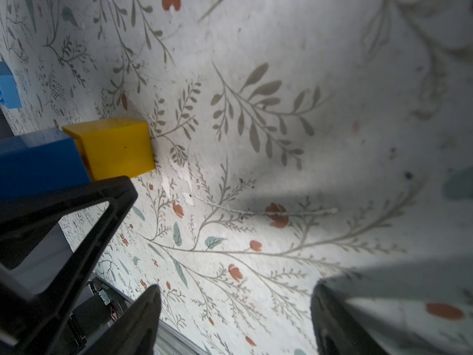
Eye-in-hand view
### what in-plane offset gets the end effector aligned with the yellow brick in the wrist cam view
a) right 7.7 centimetres and down 4.9 centimetres b) left 7.7 centimetres and up 4.9 centimetres c) left 7.7 centimetres and down 4.9 centimetres d) right 7.7 centimetres and up 4.9 centimetres
b

### how far in front of the tool tip is the yellow brick, along the approach
a) 5.7 centimetres b) 1.5 centimetres c) 2.3 centimetres d) 3.6 centimetres
a

